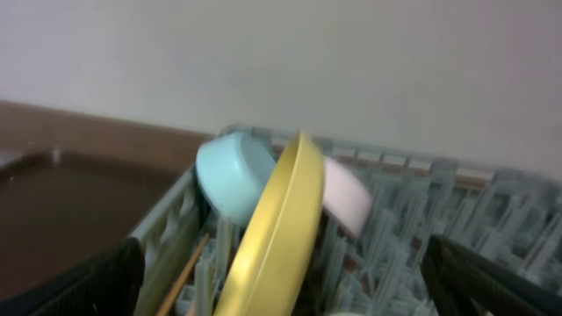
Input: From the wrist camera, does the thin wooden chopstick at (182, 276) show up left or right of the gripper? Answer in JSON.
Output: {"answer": "left"}
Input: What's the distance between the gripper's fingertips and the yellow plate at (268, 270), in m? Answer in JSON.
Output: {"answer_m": 0.021}
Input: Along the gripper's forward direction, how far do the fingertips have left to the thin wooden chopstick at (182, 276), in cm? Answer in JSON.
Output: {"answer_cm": 13.5}
